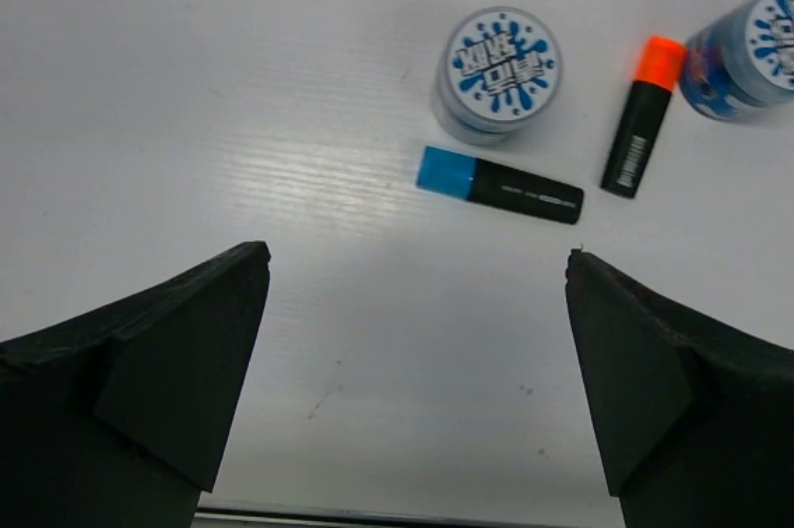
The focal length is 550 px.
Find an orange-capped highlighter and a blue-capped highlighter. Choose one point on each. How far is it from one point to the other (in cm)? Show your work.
Orange-capped highlighter: pixel (661, 63), depth ≈ 34.7 cm
Blue-capped highlighter: pixel (474, 179), depth ≈ 33.2 cm
Offset across the image ≈ 14.1 cm
Depth offset = 34.7 - 33.2 = 1.5 cm
Total distance = sqrt(offset across the image^2 + depth offset^2) = sqrt(14.1^2 + 1.5^2) = 14.2 cm
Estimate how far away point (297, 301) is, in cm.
33.4
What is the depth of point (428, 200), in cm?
34.5
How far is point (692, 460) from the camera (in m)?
0.076
